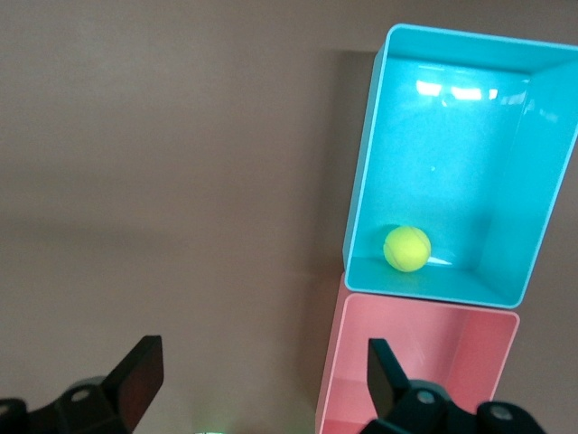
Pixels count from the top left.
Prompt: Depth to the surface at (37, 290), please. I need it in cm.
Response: 57.8

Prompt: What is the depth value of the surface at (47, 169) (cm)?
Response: 52.3

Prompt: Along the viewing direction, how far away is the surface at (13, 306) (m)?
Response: 0.587

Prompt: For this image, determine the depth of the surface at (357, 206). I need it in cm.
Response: 44.5

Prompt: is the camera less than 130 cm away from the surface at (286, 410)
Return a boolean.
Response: true

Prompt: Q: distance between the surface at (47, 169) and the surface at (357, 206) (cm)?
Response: 46.2

